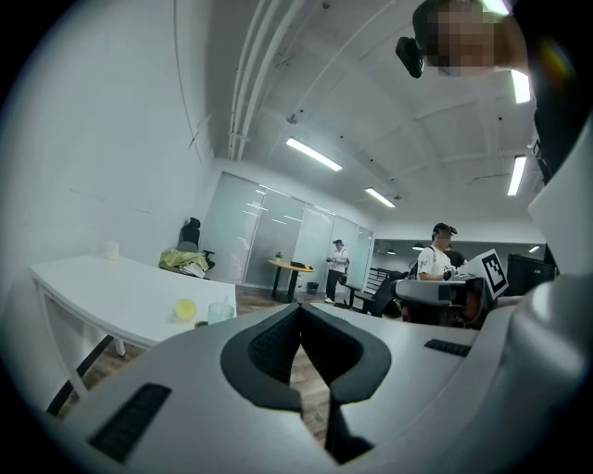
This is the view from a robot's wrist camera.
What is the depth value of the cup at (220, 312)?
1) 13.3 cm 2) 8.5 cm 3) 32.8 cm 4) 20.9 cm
3)
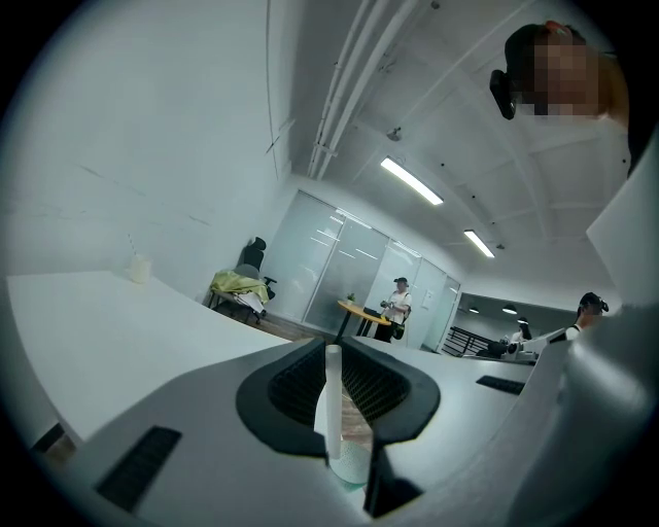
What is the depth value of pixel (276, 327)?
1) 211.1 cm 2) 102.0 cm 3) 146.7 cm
1)
